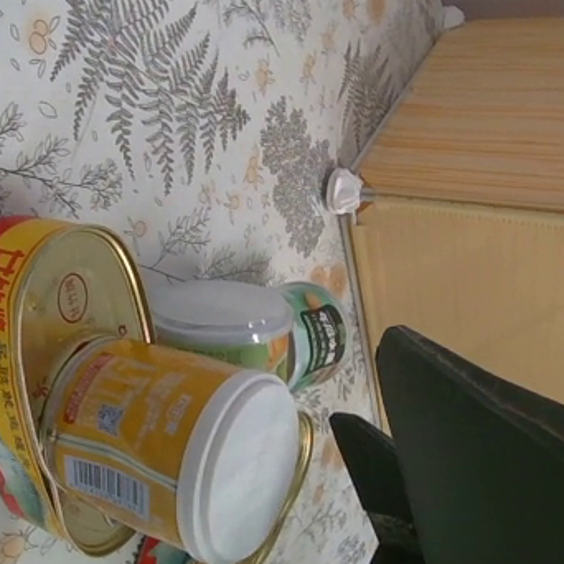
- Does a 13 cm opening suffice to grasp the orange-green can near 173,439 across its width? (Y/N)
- Y
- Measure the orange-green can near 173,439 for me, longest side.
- I'd say 9.4 cm.
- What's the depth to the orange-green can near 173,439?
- Roughly 20.1 cm from the viewpoint.
